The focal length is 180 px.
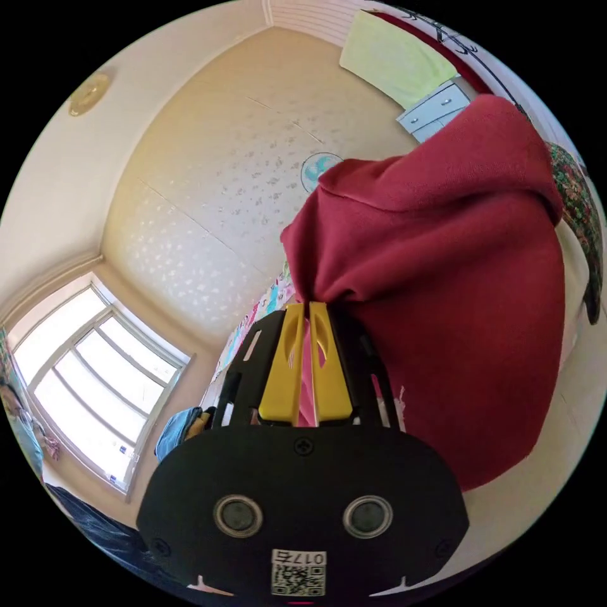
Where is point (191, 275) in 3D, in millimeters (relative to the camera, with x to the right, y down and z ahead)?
(-1746, -550, 2447)

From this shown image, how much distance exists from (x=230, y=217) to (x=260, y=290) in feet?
3.756

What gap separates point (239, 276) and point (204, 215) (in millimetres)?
1032

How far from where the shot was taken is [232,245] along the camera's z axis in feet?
7.443

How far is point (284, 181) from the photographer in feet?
6.234

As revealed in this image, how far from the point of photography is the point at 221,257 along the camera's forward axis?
92.24 inches

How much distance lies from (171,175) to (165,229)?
831mm

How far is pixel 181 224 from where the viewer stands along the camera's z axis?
205.2 centimetres

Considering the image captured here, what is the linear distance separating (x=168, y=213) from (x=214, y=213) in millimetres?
799

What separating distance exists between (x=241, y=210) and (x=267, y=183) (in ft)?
1.643

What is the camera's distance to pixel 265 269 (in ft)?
8.069

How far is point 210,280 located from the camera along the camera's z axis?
2.498 meters

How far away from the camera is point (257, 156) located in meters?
1.709

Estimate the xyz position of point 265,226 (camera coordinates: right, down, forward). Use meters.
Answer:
(-0.495, -1.123, 2.177)

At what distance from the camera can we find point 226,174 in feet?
5.896

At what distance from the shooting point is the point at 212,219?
2075 mm

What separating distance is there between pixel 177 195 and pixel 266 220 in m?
1.423

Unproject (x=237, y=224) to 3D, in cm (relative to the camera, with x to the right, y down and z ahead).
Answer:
(-88.0, -117.4, 213.8)
